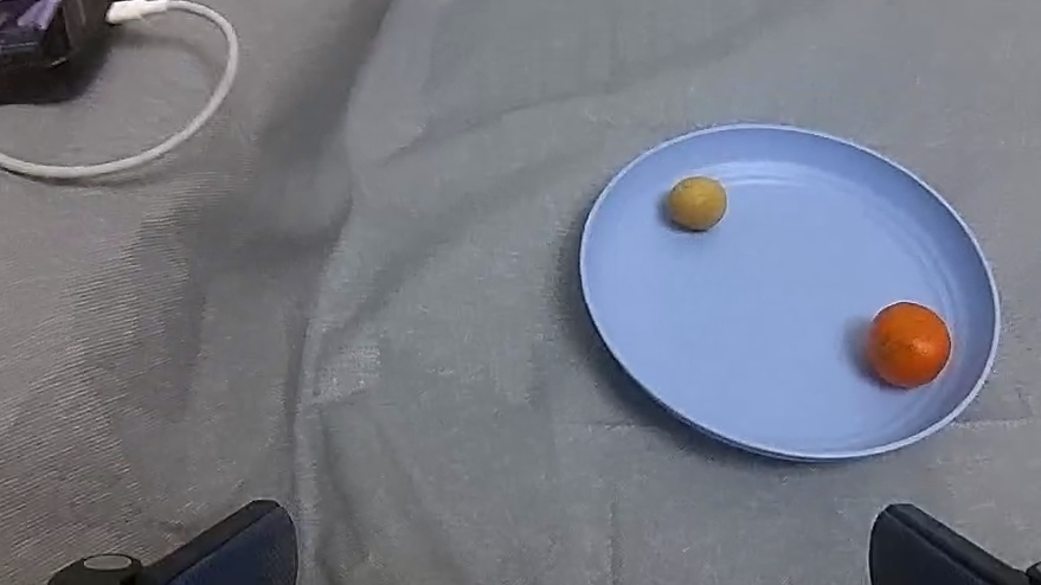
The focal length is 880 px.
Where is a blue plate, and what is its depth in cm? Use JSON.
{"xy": [743, 322], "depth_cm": 39.8}
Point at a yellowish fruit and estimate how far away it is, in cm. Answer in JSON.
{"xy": [696, 205], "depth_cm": 42.2}
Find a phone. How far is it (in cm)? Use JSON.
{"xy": [12, 39], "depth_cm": 26.0}
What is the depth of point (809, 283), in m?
0.413
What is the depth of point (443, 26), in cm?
55.2
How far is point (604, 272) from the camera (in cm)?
40.2
